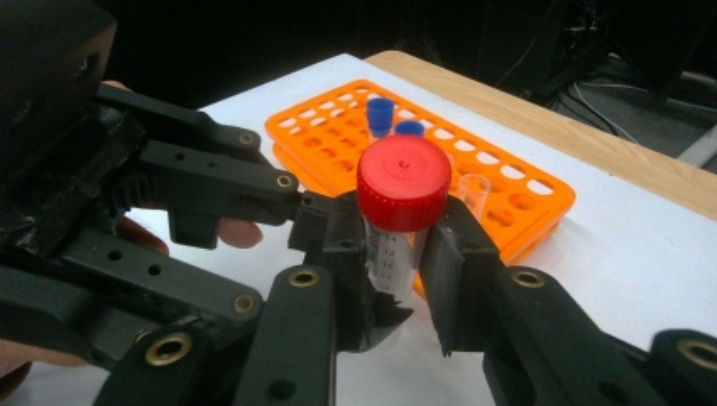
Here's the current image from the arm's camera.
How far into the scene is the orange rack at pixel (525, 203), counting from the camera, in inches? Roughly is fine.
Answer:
Its depth is about 10 inches.
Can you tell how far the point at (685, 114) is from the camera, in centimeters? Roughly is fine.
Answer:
Its depth is about 146 centimeters.
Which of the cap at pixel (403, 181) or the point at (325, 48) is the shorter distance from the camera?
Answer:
That would be the cap at pixel (403, 181).
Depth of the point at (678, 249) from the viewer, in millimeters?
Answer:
Close to 266 millimeters.
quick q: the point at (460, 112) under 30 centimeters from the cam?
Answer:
No.
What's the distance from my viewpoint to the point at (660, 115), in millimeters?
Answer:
It's roughly 1473 millimeters from the lens.
